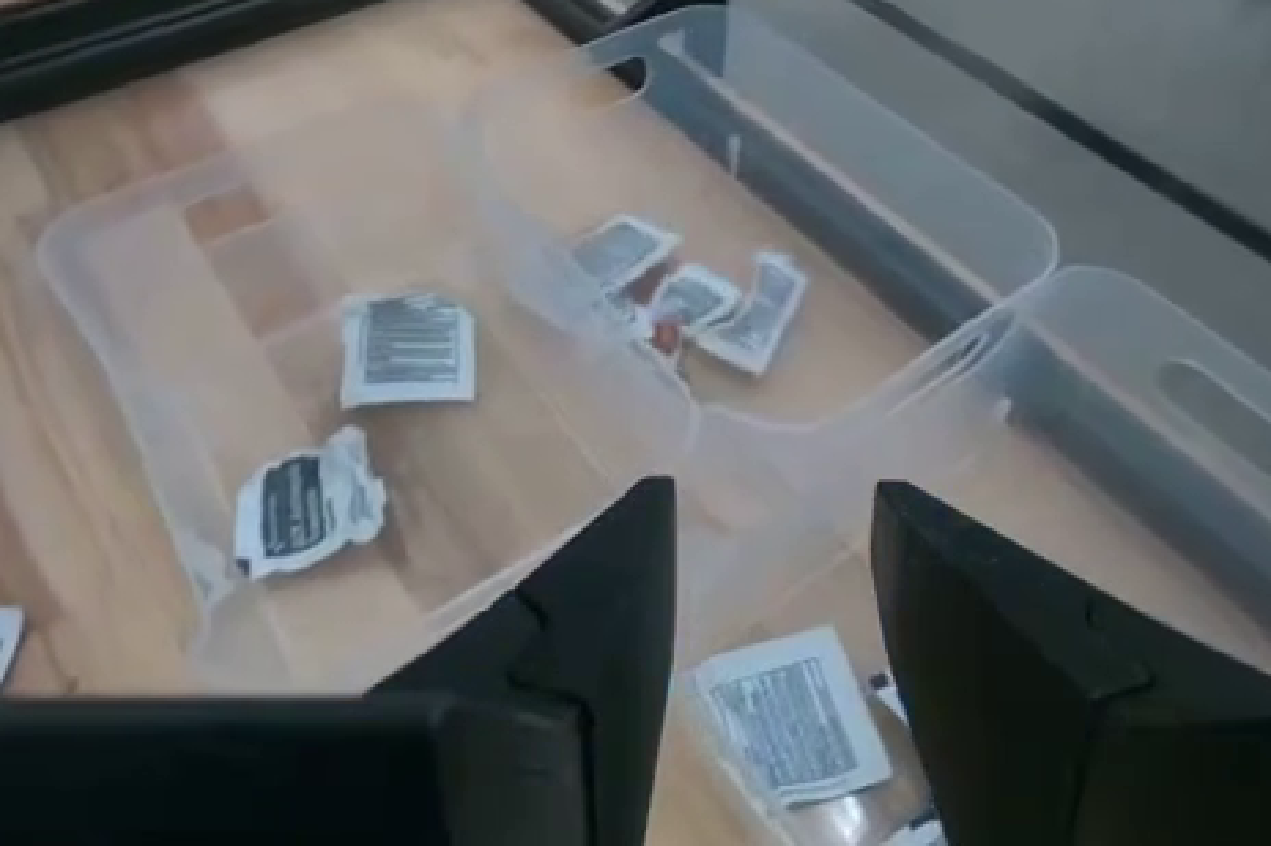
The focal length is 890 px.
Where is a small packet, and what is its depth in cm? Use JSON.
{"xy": [412, 329], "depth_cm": 35.4}
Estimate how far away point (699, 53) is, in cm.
43.3
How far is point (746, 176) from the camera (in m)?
0.42
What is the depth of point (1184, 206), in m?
1.69
